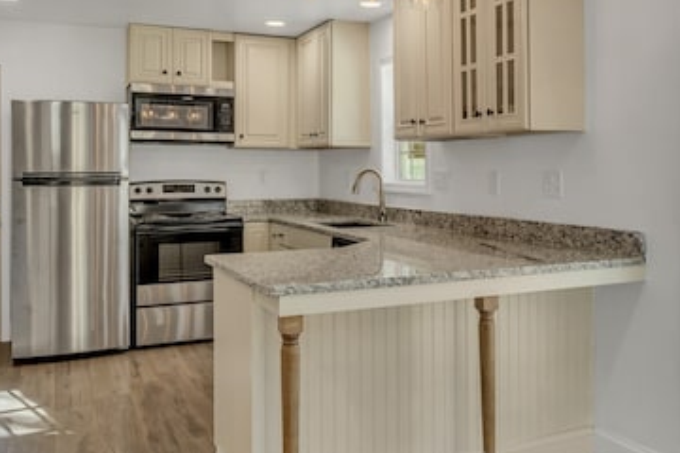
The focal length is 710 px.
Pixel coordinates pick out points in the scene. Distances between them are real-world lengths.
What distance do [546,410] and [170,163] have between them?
3695 millimetres

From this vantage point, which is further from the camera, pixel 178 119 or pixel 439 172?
pixel 178 119

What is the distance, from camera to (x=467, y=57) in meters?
3.25

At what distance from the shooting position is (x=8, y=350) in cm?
524

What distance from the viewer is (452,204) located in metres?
4.05

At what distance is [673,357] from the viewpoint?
266cm

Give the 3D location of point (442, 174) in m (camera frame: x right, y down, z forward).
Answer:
(0.61, -0.31, 4.15)

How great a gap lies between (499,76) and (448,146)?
1.06m

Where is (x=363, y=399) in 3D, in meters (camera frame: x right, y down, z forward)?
(0.09, 0.63, 2.67)

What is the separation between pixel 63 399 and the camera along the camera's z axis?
413 cm

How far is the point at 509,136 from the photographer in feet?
11.4

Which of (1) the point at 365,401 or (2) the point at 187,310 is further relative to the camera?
(2) the point at 187,310

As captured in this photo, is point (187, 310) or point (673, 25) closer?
point (673, 25)

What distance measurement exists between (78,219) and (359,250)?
2.67 metres

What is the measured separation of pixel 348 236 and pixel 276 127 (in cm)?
205

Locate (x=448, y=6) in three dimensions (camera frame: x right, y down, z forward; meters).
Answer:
(0.53, -1.07, 3.36)

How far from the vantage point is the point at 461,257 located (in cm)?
276

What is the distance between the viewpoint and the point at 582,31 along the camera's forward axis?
2.96 metres

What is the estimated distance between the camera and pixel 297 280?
2248 millimetres

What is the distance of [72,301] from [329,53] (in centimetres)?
242

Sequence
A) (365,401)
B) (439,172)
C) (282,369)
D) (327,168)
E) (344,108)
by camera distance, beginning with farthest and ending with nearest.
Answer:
1. (327,168)
2. (344,108)
3. (439,172)
4. (365,401)
5. (282,369)

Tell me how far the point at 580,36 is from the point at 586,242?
0.89 meters

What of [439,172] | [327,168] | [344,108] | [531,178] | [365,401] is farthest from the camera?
[327,168]
